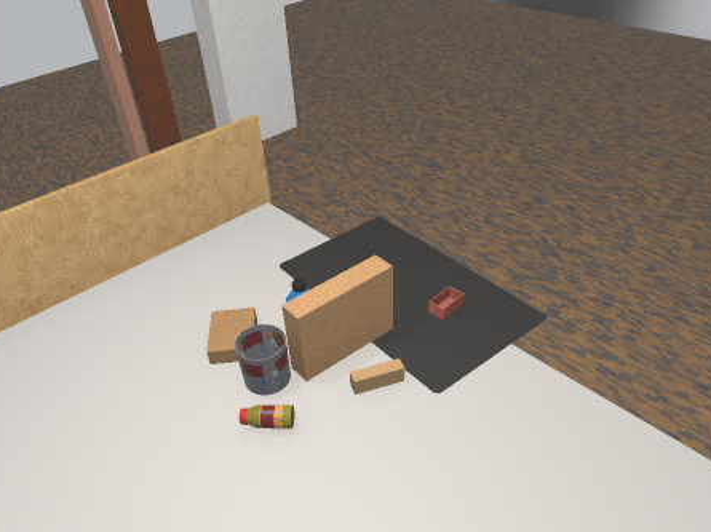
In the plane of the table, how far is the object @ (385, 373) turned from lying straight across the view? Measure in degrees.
19
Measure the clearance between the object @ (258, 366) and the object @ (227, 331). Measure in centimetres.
1.0
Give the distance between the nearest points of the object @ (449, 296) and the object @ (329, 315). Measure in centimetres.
9.7
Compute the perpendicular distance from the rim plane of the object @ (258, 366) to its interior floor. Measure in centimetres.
9.7
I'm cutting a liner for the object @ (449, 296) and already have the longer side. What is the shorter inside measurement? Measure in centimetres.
3.6
